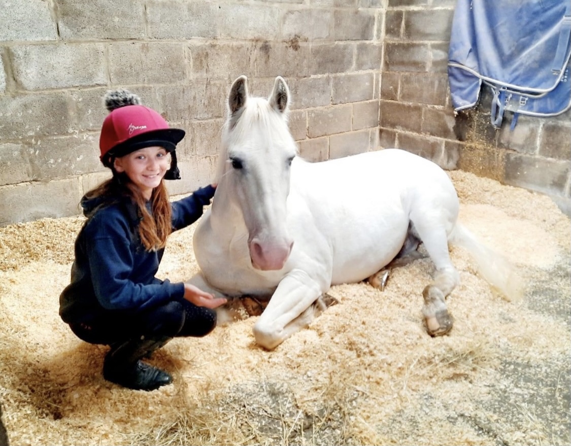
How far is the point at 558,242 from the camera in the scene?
126 inches

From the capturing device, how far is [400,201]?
2.58 meters

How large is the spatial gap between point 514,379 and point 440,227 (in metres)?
0.95

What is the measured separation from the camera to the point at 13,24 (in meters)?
2.74

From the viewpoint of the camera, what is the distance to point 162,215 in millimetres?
1639

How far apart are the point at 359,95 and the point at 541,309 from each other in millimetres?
2946

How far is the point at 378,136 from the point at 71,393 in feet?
13.6

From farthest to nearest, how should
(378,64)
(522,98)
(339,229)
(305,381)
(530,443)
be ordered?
(378,64) > (522,98) > (339,229) > (305,381) > (530,443)

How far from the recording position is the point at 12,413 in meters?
1.51

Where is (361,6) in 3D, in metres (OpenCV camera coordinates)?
(0.73, -2.09, 4.34)

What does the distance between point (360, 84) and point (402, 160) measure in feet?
7.14

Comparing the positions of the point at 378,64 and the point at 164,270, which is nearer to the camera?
the point at 164,270

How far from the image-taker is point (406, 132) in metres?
4.69

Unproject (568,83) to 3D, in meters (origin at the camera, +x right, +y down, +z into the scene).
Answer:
(2.11, -1.04, 3.37)

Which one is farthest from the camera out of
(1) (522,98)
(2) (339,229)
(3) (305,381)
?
(1) (522,98)

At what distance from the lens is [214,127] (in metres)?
3.69

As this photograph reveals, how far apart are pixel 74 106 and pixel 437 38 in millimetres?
3209

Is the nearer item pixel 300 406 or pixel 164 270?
pixel 300 406

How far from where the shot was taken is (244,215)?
1.71 metres

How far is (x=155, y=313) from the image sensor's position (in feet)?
5.13

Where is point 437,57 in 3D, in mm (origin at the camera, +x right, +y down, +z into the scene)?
(1428, -1557, 4242)

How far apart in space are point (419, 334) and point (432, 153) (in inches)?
114

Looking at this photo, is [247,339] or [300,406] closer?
[300,406]
